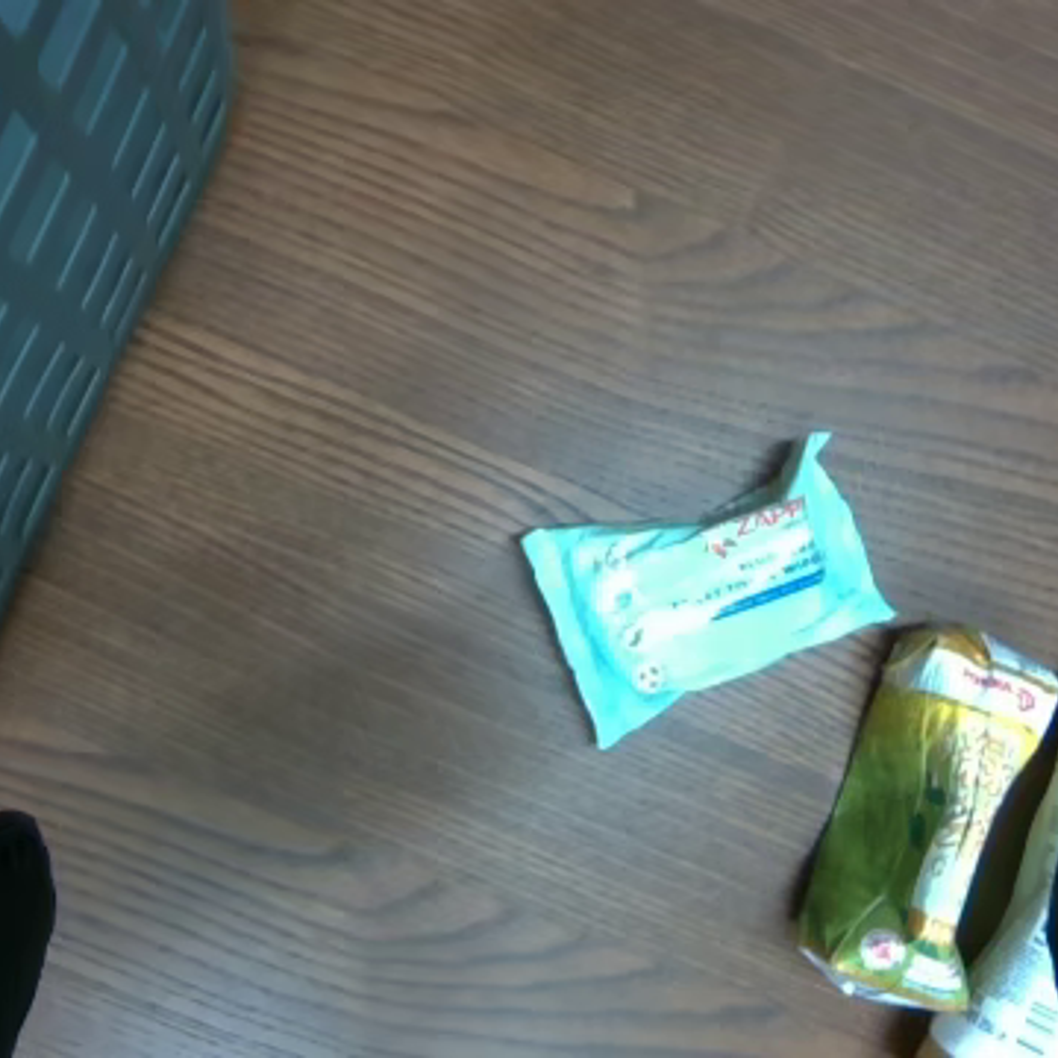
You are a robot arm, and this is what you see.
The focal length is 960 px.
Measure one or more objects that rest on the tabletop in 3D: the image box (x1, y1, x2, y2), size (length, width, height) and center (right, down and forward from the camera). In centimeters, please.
1. light blue tissue packet: [523, 432, 893, 749]; [12.3, 8.1, 3.5]; [7.0, 2.1, 36.4] cm

